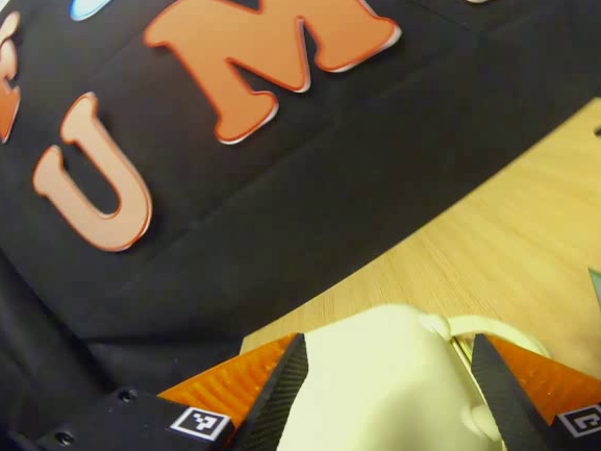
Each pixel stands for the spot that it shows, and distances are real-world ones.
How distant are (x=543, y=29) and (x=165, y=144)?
32.12 inches

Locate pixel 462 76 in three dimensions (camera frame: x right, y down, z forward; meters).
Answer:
(0.290, -0.317, 0.506)

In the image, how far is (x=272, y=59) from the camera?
49.7cm

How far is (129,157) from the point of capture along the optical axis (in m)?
0.570

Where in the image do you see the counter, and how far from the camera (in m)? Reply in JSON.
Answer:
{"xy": [556, 201], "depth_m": 0.418}

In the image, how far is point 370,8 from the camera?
45.5 cm

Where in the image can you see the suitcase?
[390, 418]

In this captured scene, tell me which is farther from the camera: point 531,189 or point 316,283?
point 316,283

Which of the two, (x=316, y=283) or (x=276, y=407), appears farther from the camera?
(x=316, y=283)

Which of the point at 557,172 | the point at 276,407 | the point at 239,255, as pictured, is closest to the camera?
the point at 276,407

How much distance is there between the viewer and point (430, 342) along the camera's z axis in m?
0.296

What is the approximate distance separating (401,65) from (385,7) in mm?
128

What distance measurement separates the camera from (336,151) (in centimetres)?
58.5

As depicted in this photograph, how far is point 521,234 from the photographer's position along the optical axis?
431mm

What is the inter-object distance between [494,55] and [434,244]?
443 mm

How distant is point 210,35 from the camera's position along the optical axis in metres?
0.475

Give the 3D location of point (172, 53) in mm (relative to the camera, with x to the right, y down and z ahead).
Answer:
(-249, -326, 488)

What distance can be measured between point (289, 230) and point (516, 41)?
25.27 inches

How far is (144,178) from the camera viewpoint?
590mm
